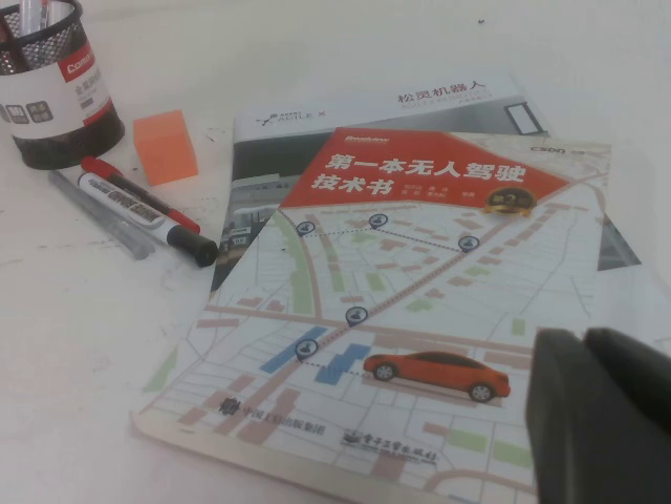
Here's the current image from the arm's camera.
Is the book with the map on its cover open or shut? The book is shut.
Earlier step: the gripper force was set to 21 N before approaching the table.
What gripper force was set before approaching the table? The gripper force was set to 21 N.
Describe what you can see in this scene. Two publications with Chinese text lie overlapped on a pale tabletop, the top one showing a map design. To their left are a few pens and markers, a small orange block and a black mesh cup holding more items. A dark, blurry shape, likely part of the gripper, shows at the lower right.
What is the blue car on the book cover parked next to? The car is orange-red, not blue.
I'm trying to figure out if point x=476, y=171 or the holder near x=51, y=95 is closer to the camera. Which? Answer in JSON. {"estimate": "point x=476, y=171"}
